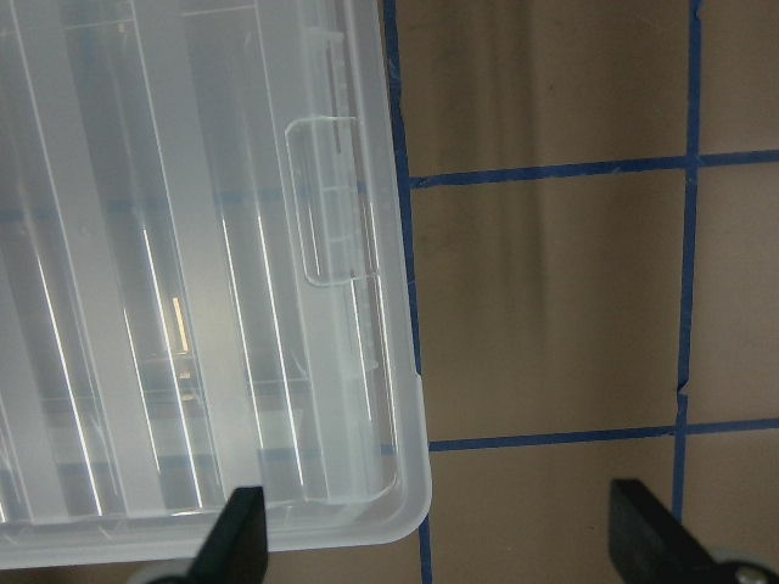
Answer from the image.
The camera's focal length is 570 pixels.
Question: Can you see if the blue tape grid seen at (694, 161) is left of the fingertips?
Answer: no

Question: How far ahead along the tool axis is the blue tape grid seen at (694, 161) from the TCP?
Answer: ~318 millimeters

